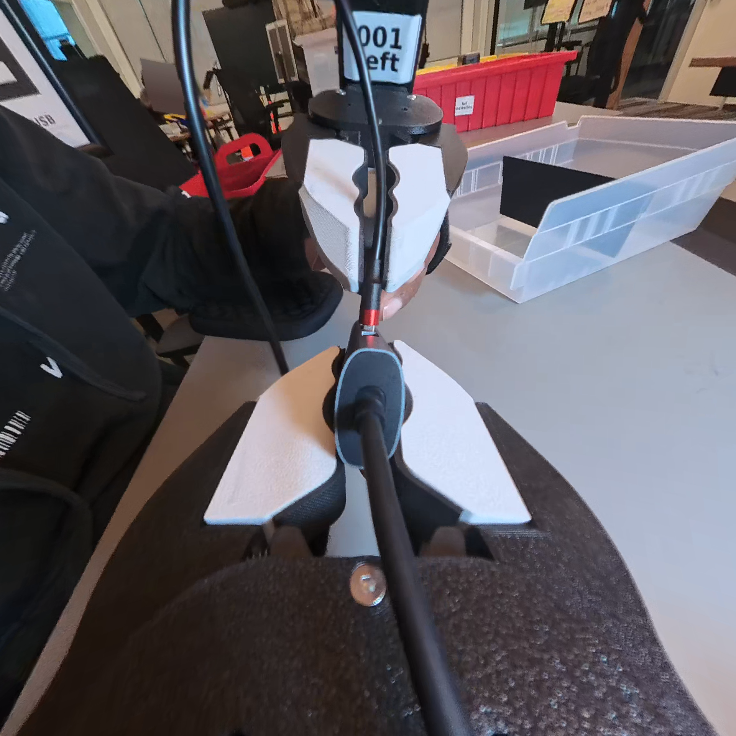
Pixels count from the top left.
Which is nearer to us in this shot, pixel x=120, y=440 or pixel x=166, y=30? pixel x=120, y=440
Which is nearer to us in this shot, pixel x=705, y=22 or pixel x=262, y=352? pixel x=262, y=352
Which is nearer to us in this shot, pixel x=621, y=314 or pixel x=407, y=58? pixel x=407, y=58
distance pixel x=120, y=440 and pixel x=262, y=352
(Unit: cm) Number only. 14
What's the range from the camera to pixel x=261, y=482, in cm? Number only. 7
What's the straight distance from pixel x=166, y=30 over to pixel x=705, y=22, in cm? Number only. 676
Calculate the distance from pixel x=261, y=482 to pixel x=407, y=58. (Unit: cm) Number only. 22
